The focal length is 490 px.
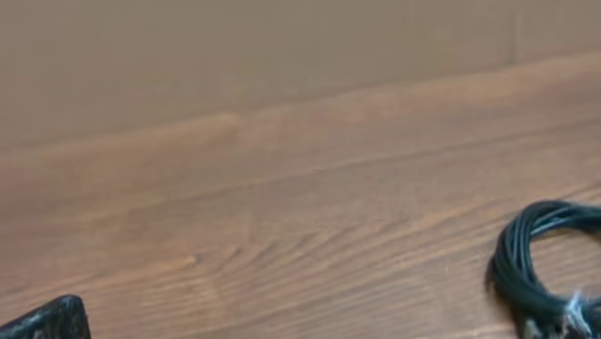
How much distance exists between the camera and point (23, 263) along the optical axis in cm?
45.8

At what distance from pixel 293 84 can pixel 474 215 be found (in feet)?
1.007

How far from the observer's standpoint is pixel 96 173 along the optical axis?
56.3 centimetres

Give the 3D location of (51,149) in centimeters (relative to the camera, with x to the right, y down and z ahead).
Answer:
(-31.0, -2.6, 62.7)

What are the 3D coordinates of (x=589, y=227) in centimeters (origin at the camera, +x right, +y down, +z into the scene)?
(22.8, 4.6, 37.0)

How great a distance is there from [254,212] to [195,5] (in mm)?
262

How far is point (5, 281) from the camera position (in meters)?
0.443

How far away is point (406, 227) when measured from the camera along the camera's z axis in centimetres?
41.2

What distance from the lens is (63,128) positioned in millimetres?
640

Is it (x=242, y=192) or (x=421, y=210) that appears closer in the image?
(x=421, y=210)

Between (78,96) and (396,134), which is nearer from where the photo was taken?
(396,134)

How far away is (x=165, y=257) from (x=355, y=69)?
0.334 meters

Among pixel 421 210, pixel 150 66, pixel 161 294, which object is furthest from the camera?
pixel 150 66

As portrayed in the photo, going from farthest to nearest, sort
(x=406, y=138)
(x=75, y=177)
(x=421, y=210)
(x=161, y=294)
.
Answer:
(x=75, y=177) > (x=406, y=138) > (x=421, y=210) > (x=161, y=294)

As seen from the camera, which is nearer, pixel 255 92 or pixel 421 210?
pixel 421 210

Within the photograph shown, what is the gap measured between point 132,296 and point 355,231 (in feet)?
0.618

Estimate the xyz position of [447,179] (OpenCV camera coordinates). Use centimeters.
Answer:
(13.9, 0.9, 45.3)

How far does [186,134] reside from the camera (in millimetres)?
605

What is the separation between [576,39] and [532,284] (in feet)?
1.444

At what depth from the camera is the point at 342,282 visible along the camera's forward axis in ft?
1.234

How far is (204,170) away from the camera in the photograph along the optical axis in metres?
0.533

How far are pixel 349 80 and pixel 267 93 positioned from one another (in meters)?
0.108

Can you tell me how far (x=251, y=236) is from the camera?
0.435 m
